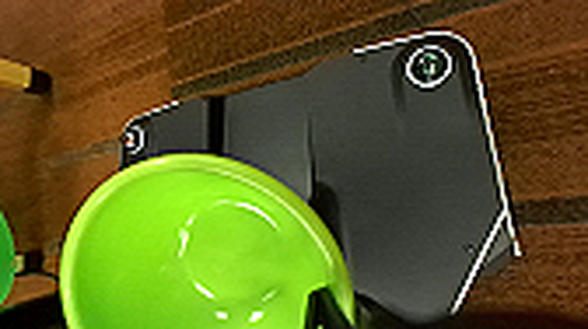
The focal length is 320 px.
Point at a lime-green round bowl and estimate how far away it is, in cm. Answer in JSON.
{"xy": [201, 250], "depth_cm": 16.3}
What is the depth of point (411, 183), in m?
0.405
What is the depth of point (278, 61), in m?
0.806
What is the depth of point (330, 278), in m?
0.143
